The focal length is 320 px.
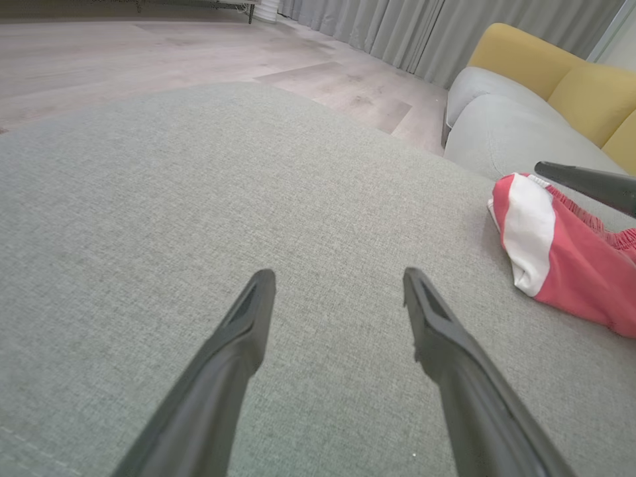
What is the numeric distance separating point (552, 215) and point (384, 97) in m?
2.18

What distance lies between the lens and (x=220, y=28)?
223.9cm

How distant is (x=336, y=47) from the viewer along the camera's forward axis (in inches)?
121.24

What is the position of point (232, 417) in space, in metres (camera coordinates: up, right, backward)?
(-0.038, -0.018, -0.068)

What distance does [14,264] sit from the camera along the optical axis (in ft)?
0.53

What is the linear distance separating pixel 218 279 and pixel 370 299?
0.09 m

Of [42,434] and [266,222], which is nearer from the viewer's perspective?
[42,434]

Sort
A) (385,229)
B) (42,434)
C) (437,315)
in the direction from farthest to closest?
(385,229)
(42,434)
(437,315)

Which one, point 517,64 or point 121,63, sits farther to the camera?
point 517,64

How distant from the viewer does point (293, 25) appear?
3.25 m

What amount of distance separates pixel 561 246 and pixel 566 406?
10.5cm

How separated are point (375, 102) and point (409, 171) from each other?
1.88 m

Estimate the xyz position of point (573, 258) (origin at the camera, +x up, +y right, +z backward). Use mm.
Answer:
(-14, 176, -210)

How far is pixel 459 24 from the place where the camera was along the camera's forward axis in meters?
2.99

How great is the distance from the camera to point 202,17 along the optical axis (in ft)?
7.53

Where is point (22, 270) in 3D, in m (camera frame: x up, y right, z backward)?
(-0.016, -0.142, -0.159)

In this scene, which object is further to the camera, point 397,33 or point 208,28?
point 397,33

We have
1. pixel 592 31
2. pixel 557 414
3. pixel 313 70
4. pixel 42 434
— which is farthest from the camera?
pixel 592 31

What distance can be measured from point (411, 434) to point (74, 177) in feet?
0.81

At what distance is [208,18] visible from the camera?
2363mm

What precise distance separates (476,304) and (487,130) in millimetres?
825

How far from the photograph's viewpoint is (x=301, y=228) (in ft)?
0.73

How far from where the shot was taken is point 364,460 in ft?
0.43
